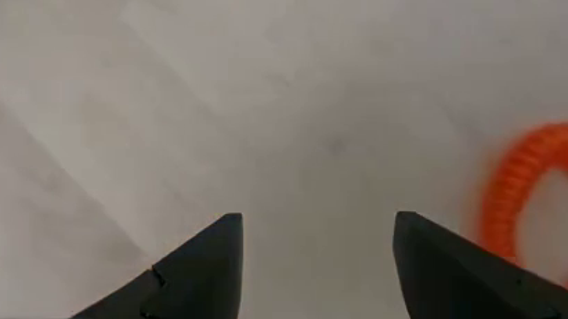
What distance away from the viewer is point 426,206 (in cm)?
13.6

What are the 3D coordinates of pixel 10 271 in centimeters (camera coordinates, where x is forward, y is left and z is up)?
(15.3, 9.6, -3.9)

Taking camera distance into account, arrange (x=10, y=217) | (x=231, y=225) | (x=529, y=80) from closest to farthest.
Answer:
(x=231, y=225) < (x=529, y=80) < (x=10, y=217)

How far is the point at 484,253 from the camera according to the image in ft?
0.272

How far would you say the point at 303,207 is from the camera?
140 mm

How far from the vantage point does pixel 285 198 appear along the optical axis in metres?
0.140

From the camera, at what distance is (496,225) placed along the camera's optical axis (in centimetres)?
13.3

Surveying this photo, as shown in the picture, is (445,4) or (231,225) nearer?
(231,225)

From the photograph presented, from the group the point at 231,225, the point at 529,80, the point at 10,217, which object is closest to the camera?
the point at 231,225

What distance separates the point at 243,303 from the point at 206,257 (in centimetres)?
7.2

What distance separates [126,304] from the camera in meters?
0.062

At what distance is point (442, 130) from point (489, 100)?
0.052ft

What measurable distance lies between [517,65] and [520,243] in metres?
0.052

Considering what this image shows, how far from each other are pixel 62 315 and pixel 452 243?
0.436ft

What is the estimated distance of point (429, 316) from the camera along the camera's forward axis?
88mm

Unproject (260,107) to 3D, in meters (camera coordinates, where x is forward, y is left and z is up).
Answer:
(0.138, 0.007, 0.016)

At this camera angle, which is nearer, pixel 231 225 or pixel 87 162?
pixel 231 225

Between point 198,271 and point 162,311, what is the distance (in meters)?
0.014

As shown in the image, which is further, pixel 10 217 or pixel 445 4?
pixel 10 217

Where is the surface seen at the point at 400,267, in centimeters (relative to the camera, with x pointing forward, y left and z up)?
(10.3, -2.6, -2.5)

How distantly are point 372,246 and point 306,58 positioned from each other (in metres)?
0.061

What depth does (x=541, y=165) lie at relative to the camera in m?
0.131

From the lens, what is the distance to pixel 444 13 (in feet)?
0.427
